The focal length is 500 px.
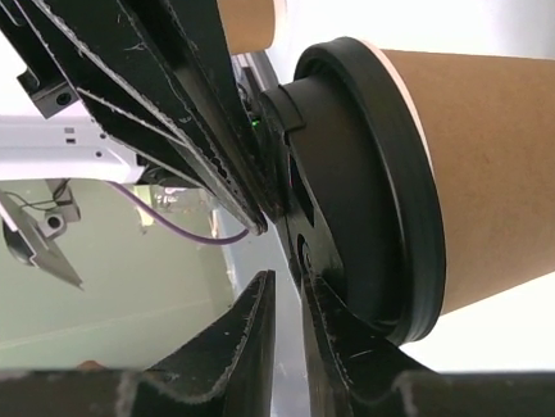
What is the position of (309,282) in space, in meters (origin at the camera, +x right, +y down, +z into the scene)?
(0.008, 0.019, 0.130)

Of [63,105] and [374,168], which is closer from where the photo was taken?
[374,168]

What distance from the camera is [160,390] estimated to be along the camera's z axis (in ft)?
0.13

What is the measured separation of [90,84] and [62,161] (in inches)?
12.79

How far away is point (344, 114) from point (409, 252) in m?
0.04

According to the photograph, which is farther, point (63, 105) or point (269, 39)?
point (269, 39)

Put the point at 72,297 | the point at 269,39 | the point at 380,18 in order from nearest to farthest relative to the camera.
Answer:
the point at 380,18 → the point at 269,39 → the point at 72,297

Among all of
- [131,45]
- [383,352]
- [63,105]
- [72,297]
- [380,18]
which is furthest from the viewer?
[72,297]

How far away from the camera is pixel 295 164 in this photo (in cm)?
13.6

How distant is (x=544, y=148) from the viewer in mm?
125

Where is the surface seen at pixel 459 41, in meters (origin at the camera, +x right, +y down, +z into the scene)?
(0.084, -0.077, 0.230)

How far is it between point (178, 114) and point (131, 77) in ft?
0.06

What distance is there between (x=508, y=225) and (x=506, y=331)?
0.13 m

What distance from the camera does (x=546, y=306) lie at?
200 millimetres

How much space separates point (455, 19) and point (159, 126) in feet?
0.49

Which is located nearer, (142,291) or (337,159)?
(337,159)

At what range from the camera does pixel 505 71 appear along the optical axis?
0.13 metres

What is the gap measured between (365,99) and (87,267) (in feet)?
6.07

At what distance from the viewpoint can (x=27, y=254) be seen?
2.751 feet

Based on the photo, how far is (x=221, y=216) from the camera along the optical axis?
1.05 metres

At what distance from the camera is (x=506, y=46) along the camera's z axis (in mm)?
201

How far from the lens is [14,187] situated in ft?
3.17

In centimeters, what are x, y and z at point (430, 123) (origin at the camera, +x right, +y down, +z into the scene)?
(3.4, -1.9, 11.2)
